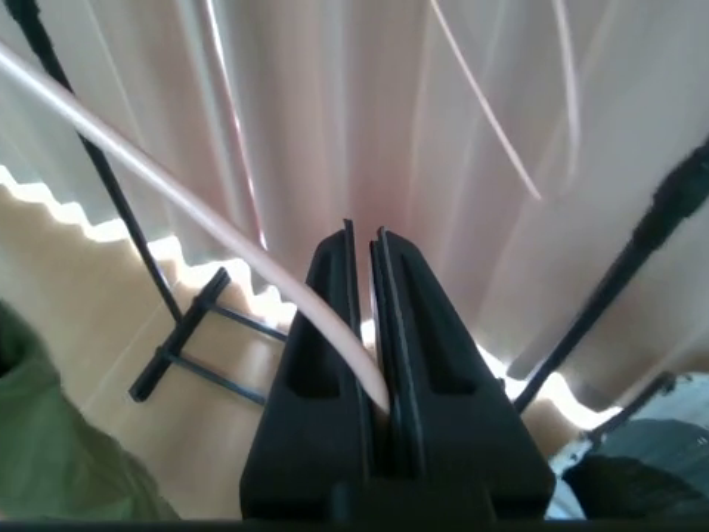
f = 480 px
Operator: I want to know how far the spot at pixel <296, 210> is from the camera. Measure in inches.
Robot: approx. 32.9 inches
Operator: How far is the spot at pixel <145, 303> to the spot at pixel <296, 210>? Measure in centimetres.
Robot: approx. 52.4 centimetres
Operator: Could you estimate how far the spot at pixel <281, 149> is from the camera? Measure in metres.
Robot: approx. 0.720 metres
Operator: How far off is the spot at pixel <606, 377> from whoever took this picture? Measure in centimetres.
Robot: approx. 98.7 centimetres
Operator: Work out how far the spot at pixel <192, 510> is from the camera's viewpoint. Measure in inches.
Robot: approx. 35.1 inches
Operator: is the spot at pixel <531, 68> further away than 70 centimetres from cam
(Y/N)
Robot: N
